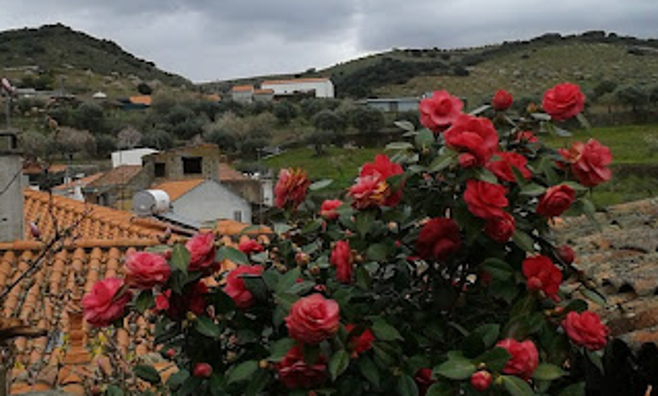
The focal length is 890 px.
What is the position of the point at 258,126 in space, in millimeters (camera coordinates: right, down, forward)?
(-4337, -4397, 54785)

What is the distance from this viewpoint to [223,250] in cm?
273

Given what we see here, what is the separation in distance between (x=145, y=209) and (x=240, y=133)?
32.1 metres

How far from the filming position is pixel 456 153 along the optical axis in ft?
8.42

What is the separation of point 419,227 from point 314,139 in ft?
149

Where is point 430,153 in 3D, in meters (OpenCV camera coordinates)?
(0.30, -0.14, 2.71)

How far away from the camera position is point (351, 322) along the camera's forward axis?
261 centimetres

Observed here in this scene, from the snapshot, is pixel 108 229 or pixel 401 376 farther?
pixel 108 229

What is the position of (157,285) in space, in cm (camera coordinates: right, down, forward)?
(-49, 25, 258)

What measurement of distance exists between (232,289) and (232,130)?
1976 inches

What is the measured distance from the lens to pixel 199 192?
28.2m

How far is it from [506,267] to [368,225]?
1.36 ft

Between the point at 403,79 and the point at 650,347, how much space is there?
7601 centimetres

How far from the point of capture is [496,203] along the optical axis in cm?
248

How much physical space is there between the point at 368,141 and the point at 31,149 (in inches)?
1609

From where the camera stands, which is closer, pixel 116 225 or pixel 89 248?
pixel 89 248

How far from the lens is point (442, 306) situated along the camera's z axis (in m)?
2.76

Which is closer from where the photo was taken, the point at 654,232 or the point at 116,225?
the point at 654,232

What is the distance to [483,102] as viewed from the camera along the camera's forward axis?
3281mm

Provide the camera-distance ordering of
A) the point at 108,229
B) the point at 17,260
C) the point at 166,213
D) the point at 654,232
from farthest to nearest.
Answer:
the point at 166,213
the point at 108,229
the point at 17,260
the point at 654,232

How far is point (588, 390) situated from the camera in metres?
4.41

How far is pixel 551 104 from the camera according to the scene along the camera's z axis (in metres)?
2.90

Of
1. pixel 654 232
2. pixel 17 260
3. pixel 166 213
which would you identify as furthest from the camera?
pixel 166 213
